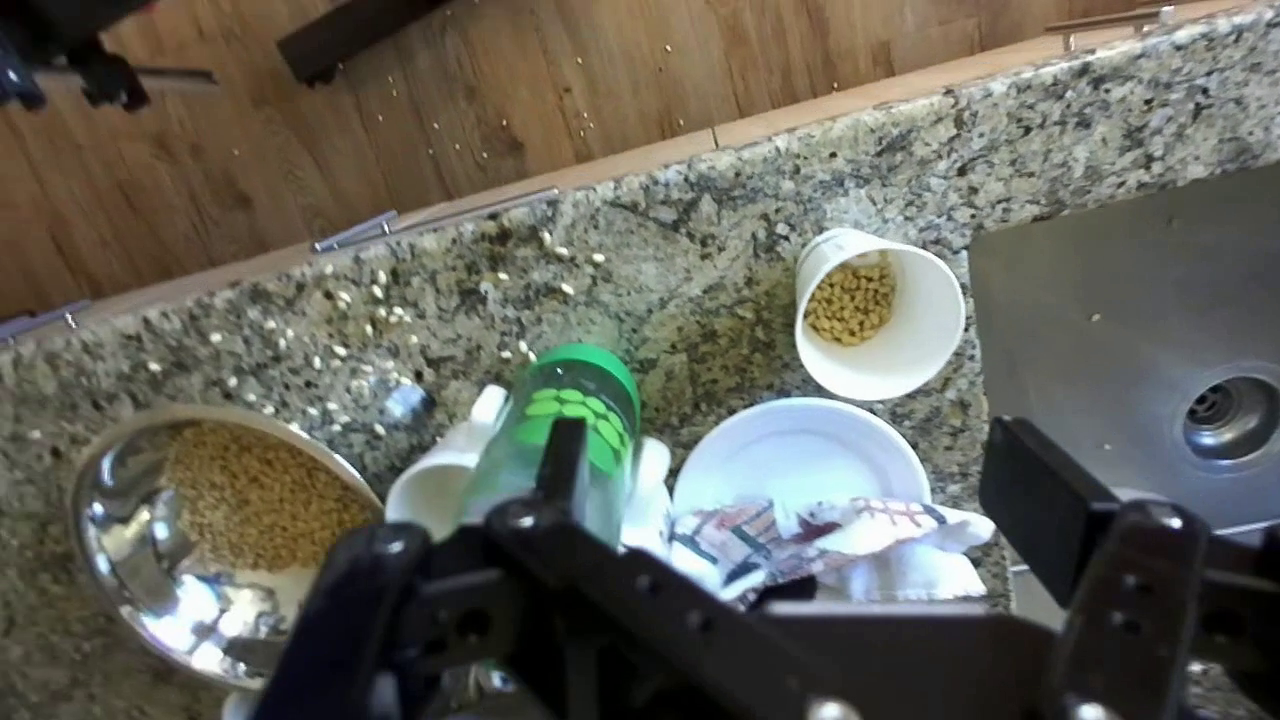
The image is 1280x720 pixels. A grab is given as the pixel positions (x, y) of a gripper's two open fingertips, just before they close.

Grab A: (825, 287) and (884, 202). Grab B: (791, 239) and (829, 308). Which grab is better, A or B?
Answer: B

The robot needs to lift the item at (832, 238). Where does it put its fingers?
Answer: [[809, 240], [837, 276]]

